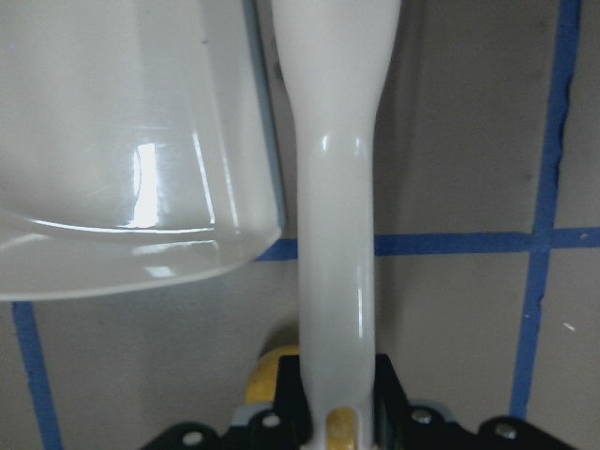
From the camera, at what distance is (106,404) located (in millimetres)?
213

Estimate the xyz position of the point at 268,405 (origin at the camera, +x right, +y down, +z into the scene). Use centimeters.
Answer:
(-1.0, 5.2, 12.2)

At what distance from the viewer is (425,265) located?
7.91 inches

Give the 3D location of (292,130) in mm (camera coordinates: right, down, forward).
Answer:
(-6, -38, 181)

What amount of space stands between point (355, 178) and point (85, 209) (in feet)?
0.406

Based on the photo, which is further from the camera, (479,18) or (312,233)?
(479,18)

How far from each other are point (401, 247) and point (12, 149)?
16.9 centimetres

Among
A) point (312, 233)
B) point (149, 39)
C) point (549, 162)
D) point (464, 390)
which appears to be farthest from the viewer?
point (464, 390)

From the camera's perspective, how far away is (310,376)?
12.9 cm

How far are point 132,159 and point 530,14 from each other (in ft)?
0.566

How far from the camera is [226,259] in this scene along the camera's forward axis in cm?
19.1

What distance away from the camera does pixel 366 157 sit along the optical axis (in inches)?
4.97

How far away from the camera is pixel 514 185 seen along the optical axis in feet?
0.633

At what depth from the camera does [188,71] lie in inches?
6.75

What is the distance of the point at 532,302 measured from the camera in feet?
0.686

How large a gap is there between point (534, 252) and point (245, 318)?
0.139 metres

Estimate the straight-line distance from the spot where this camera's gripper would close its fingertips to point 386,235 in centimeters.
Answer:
7.0

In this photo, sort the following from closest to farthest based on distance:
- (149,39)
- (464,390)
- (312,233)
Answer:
1. (312,233)
2. (149,39)
3. (464,390)

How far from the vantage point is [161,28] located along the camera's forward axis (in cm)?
16.7

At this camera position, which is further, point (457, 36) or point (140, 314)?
point (140, 314)

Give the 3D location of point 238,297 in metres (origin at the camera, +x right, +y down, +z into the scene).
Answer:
(-0.031, 0.035, 0.201)

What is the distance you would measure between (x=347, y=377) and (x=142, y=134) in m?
0.124

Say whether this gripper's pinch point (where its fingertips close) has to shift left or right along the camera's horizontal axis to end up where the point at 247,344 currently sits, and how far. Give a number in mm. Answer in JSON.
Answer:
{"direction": "left", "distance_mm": 39}

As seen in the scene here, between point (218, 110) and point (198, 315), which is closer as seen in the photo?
point (218, 110)

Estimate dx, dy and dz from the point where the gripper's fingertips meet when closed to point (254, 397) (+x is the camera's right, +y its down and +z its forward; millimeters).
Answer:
(-31, 10, 13)

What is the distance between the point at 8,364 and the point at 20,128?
0.113 metres

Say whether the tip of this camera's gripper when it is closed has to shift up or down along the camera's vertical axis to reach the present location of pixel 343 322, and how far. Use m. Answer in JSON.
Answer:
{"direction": "up", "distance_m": 0.031}
